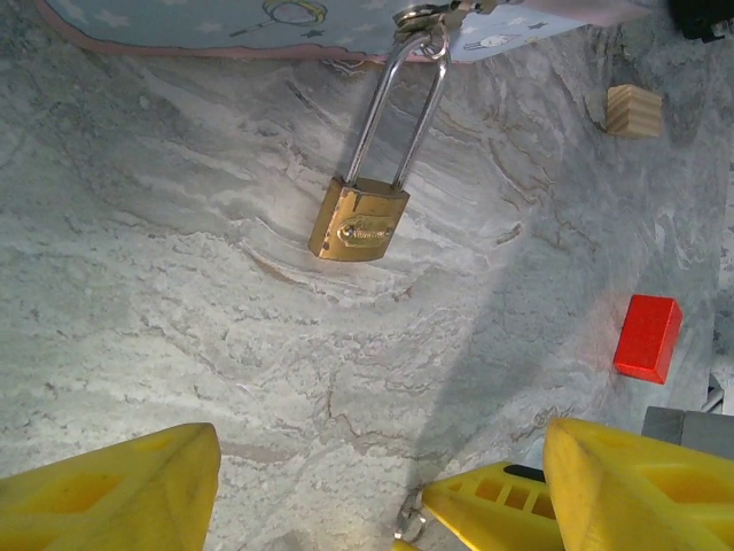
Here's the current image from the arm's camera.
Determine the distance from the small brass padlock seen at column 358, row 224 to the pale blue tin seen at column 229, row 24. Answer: Approximately 6.6 centimeters.
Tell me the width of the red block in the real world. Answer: Approximately 4.5 centimeters.
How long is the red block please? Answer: Approximately 6.5 centimeters.
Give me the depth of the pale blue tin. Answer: Approximately 10.8 centimeters.
